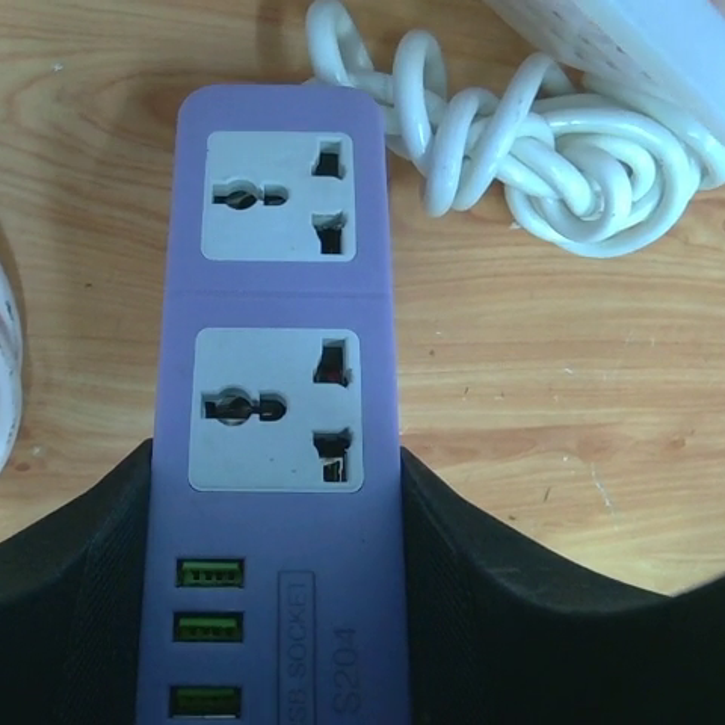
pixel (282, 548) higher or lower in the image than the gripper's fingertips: Lower.
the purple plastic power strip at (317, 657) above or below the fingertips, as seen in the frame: Below.
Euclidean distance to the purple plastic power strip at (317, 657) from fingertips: 5 centimetres.
